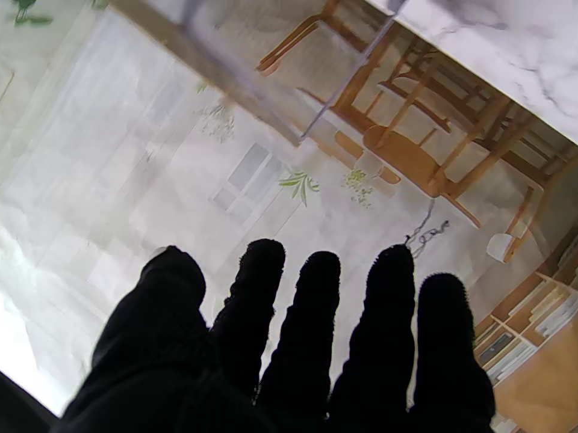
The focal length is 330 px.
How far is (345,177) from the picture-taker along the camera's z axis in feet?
2.064

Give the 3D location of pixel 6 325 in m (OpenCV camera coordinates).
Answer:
(-0.679, 0.262, 0.745)

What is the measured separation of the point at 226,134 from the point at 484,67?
17.57 inches

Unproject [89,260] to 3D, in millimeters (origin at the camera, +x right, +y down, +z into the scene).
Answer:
(-434, 96, 692)

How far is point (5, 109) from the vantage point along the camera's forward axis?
0.731 meters

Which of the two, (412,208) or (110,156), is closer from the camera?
(412,208)

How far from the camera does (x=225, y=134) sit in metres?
0.656

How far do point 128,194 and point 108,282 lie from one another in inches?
7.73

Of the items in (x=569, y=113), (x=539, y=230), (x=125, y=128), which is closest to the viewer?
(x=569, y=113)

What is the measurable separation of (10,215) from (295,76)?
70.8 cm

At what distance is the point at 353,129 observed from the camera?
0.630 metres

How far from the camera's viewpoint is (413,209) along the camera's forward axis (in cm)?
61.8

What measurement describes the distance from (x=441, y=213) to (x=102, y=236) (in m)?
0.684

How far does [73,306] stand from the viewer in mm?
705

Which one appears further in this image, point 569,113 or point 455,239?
point 455,239

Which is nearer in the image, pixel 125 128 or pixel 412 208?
pixel 412 208

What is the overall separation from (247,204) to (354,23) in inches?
15.46

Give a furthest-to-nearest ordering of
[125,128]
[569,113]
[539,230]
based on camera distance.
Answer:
1. [125,128]
2. [539,230]
3. [569,113]

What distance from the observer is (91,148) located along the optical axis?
0.694 m

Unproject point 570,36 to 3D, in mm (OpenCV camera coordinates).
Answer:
(204, -130, 249)

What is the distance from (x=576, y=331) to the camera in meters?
0.606

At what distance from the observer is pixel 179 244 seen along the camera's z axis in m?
0.663

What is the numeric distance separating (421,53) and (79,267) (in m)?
0.813
